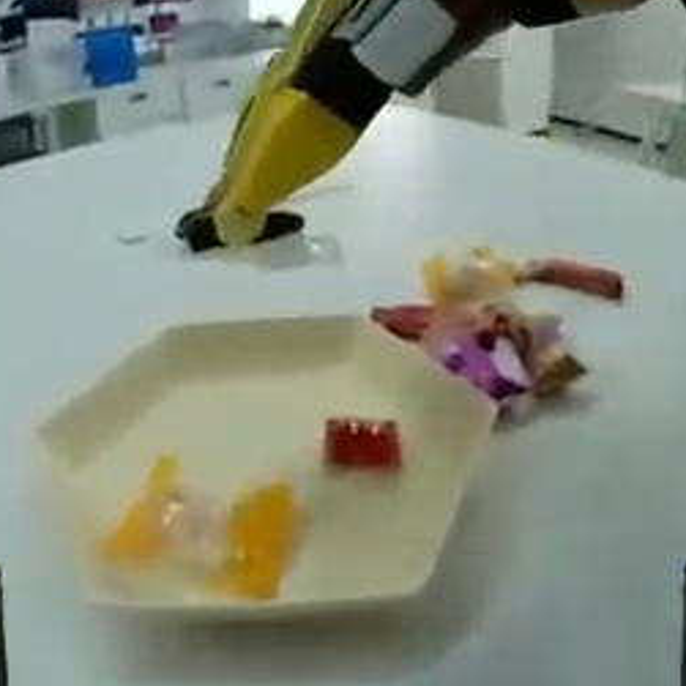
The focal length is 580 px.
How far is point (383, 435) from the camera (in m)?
0.27
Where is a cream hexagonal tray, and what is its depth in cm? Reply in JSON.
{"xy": [157, 422], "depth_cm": 30.4}
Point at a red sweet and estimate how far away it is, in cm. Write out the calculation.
Position in the image: (359, 441)
Opposite edges: (323, 444), (400, 444)
Size in the image = 400 − 323 = 77 px
Physical size ≈ 3.7 cm
Distance from the camera = focal length × physical size / size in the image = 580 × 3.7 / 77 = 27.9 cm
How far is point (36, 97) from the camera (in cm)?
212.5
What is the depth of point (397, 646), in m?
0.19
